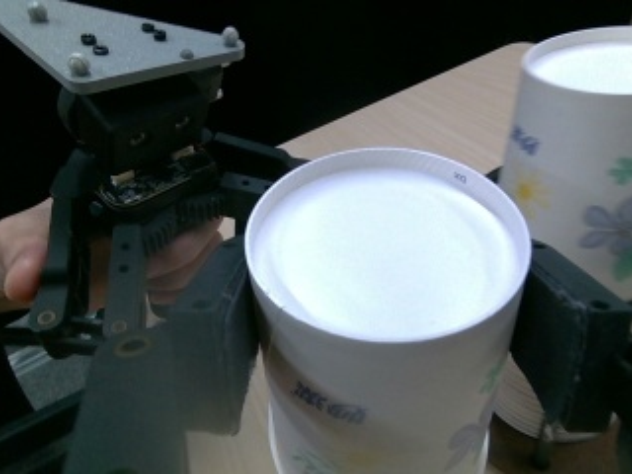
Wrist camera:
**At what distance from the camera does the surface at (x=149, y=251) appear? (Unit: cm)**
Somewhere near 16.7 cm.

**Which is the more faraway one, the surface at (x=48, y=324) or the surface at (x=631, y=139)?**
Farther: the surface at (x=48, y=324)

**Distance of the surface at (x=297, y=423) from the lens? (Unit: cm)**
Roughly 8.7 cm.

**Less than 5 cm from the camera: is that where the surface at (x=352, y=403) is?**
No

